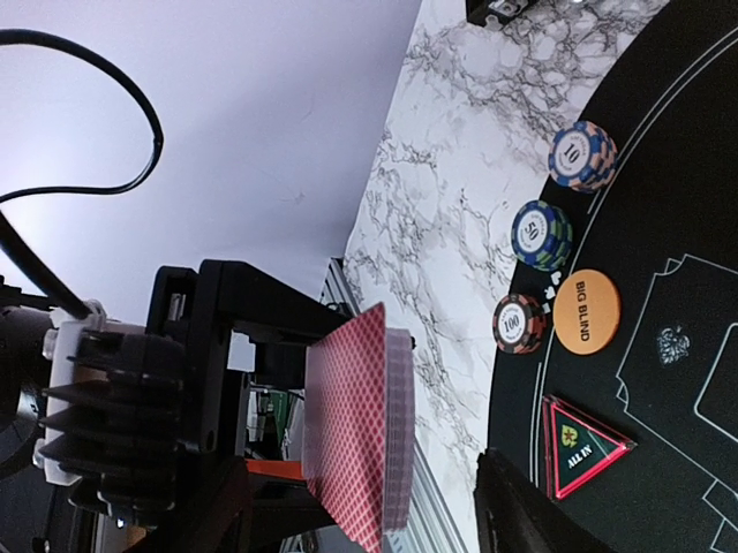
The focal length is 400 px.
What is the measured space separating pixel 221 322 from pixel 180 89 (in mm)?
502

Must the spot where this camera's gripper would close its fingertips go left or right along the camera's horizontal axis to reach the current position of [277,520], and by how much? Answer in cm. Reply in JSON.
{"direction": "left", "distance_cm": 3.0}

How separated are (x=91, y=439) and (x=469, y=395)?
0.292 metres

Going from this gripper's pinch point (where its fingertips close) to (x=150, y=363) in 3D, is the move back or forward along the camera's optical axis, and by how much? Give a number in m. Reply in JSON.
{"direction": "back", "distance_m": 0.036}

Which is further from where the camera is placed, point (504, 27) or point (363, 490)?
point (504, 27)

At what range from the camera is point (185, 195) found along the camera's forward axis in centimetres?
59.6

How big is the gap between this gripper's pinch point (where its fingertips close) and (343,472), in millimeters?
18

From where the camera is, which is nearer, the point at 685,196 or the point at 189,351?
the point at 189,351

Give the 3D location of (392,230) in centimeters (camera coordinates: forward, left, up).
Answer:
(48.3, -4.0, 5.2)

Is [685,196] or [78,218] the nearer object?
[685,196]

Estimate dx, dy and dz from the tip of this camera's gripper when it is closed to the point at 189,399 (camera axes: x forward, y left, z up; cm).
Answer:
(2.9, 5.9, 0.9)

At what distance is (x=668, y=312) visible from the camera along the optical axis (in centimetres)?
15.5

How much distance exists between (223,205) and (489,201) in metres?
0.457

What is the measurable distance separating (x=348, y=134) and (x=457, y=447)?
0.476 metres

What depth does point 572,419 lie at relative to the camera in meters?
0.196

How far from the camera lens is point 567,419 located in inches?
7.86

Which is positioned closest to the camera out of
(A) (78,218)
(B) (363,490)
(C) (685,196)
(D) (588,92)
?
(B) (363,490)

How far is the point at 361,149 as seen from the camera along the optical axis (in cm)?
61.6

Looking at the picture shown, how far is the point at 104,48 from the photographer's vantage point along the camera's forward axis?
1.399 ft

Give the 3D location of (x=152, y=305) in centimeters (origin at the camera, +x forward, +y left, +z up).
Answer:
(13.3, 7.6, -1.2)

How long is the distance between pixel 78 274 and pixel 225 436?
66.7 centimetres

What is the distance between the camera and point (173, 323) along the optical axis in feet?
0.434

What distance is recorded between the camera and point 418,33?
1.530ft

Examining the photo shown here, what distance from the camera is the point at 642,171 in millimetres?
174

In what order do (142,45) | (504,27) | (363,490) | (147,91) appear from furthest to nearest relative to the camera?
(147,91), (142,45), (504,27), (363,490)

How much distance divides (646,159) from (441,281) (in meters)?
0.223

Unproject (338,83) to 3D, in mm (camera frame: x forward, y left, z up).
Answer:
(545, 31, 282)
